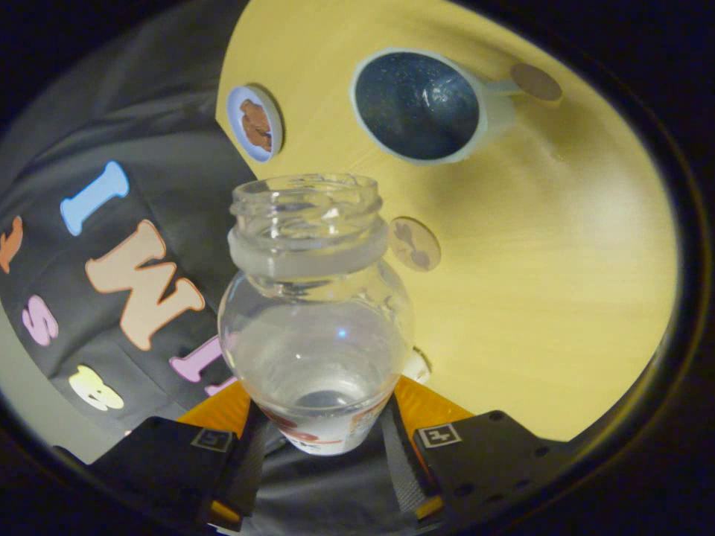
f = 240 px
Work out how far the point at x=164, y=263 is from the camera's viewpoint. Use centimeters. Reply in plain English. From the lens, the point at x=164, y=263 is about 55.0 centimeters away.
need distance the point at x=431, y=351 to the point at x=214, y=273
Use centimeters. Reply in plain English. Measured in 3D, the distance from the point at x=431, y=351 to the point at x=214, y=273 is 64.3 centimeters.
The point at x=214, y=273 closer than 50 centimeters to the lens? no
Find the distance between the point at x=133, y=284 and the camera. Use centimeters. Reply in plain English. The camera sees the point at x=133, y=284 at a depth of 49.1 centimeters.
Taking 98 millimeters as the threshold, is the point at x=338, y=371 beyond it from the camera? no
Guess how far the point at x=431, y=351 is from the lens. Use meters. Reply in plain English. The camera sees the point at x=431, y=351 at a depth of 0.514 meters.
